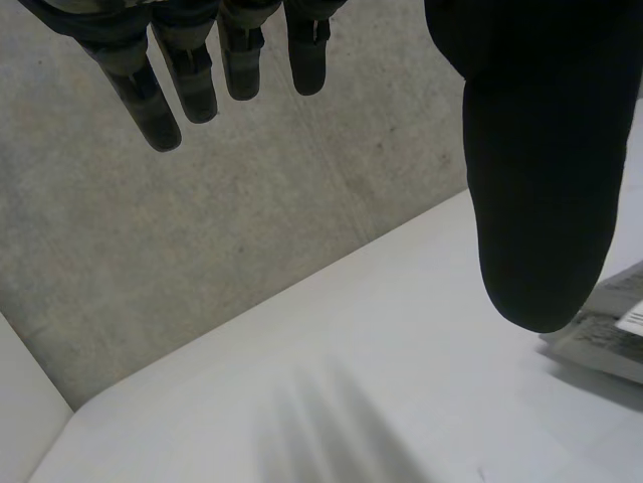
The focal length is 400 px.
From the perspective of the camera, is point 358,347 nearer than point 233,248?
Yes

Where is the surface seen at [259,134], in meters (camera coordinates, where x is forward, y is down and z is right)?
(0.665, -0.187, -0.106)

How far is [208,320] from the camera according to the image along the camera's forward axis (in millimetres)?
677

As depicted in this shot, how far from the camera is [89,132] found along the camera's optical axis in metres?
0.600

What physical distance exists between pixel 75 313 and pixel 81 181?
209mm

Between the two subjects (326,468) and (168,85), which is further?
(168,85)

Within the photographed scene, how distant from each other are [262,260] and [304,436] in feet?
1.214

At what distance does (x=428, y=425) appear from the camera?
32.9cm

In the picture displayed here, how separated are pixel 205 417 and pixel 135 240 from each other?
0.324 m

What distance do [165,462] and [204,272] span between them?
0.319 meters

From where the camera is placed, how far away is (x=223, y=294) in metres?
0.680

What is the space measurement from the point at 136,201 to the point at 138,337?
8.85 inches

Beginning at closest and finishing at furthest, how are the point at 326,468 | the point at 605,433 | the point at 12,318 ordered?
the point at 605,433
the point at 326,468
the point at 12,318

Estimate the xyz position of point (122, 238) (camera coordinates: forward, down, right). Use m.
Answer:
(0.629, -0.009, -0.321)

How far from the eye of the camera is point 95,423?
53.8 centimetres

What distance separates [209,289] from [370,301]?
0.930 feet

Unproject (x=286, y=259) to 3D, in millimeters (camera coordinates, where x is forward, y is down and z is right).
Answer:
(702, 25, -63)

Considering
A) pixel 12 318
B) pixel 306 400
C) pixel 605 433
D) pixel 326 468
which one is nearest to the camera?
pixel 605 433

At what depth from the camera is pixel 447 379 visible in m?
0.367

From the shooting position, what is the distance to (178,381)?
55.0 centimetres

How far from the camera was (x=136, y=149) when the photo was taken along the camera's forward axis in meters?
0.619

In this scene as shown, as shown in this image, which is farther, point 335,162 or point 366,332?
point 335,162

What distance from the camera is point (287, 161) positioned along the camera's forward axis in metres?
0.683
